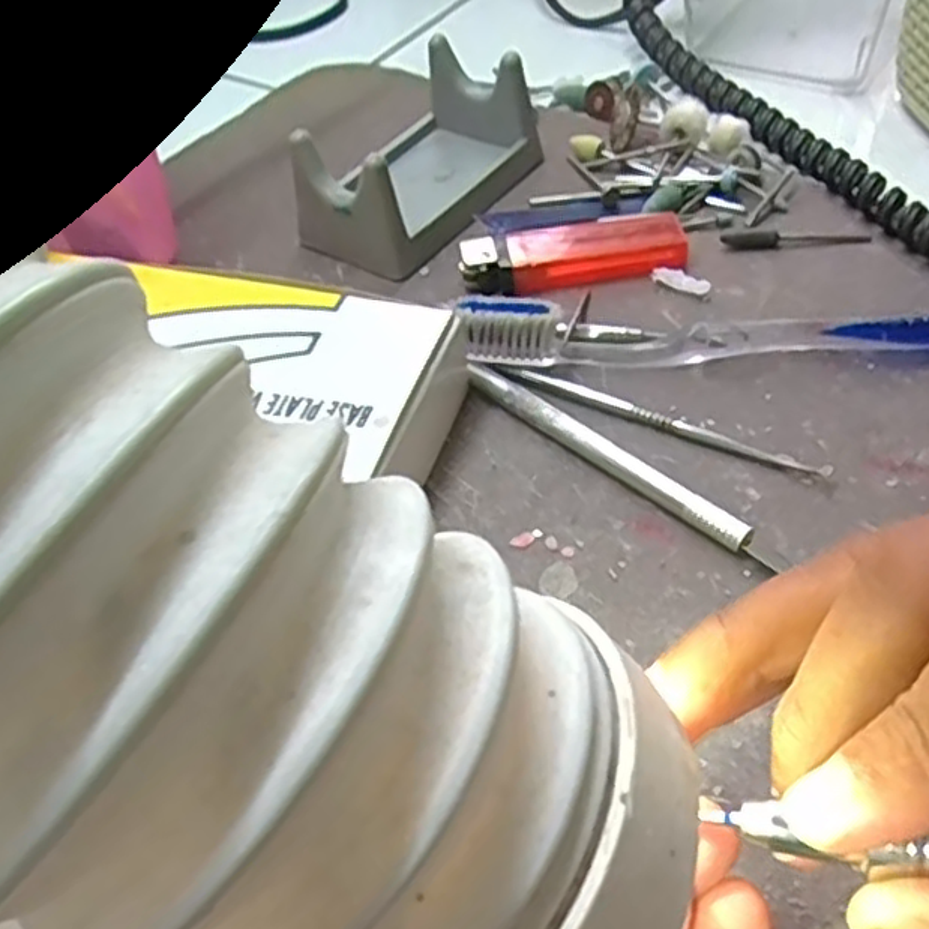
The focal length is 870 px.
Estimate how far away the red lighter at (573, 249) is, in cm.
31.1
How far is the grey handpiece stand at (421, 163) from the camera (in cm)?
33.6
